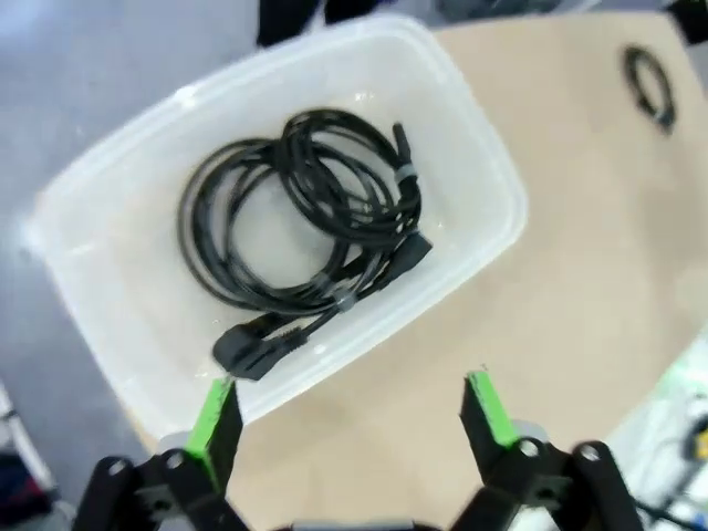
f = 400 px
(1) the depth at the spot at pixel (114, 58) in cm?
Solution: 111.6 centimetres from the camera.
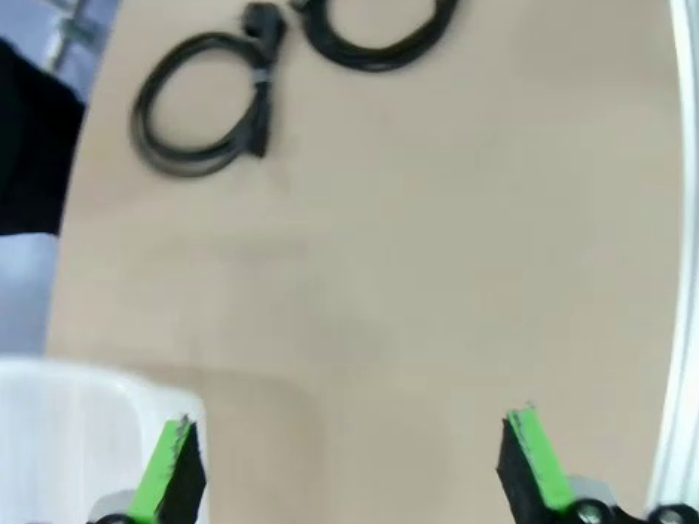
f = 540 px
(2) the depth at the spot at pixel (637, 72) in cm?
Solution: 40.2 centimetres from the camera.
